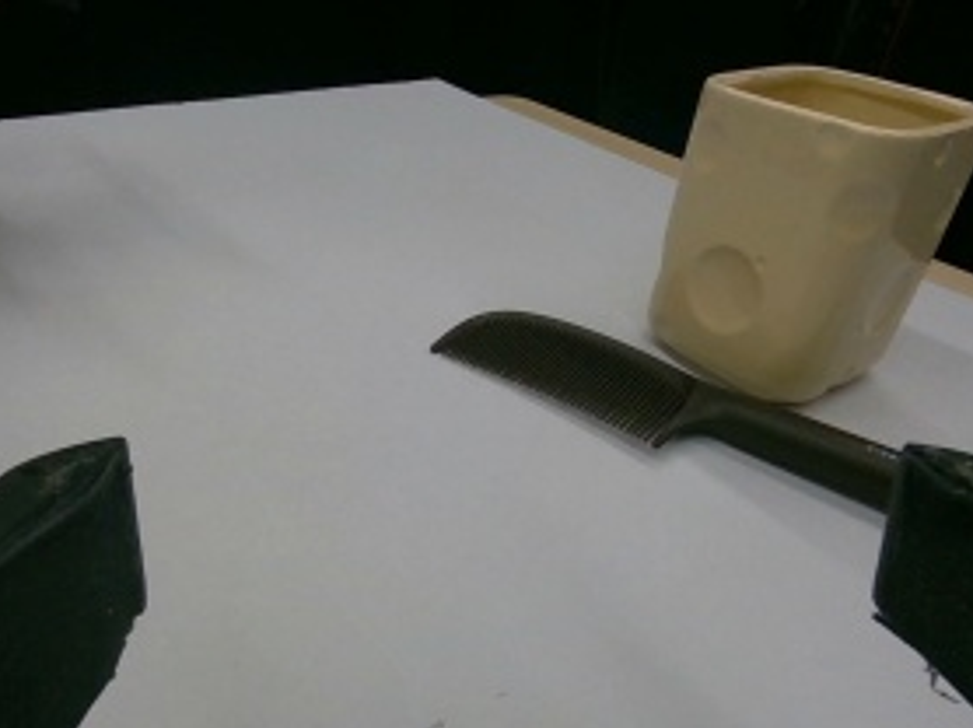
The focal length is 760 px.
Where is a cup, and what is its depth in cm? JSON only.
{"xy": [834, 152], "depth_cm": 24.1}
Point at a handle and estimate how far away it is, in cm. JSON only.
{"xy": [792, 442], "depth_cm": 26.4}
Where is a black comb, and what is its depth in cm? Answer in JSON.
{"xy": [572, 362], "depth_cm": 30.7}
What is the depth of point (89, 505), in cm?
7.2
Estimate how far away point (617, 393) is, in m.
0.290
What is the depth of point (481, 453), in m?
0.268
